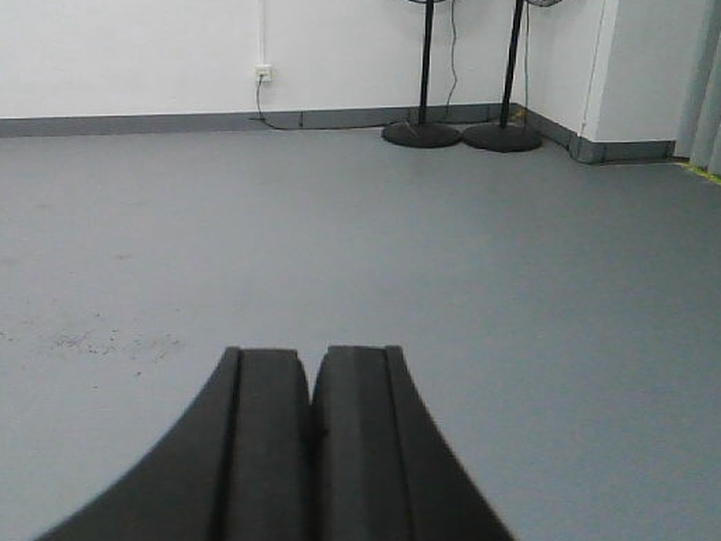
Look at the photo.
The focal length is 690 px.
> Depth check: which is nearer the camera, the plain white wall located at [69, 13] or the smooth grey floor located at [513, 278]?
the smooth grey floor
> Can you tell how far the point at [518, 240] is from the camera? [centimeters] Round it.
approx. 244 centimeters
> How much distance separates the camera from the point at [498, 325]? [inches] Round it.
approx. 76 inches
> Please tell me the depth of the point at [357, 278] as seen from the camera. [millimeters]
approx. 2140 millimeters
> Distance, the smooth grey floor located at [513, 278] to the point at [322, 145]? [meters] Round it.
approx. 1.47 meters
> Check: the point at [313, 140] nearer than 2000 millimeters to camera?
no
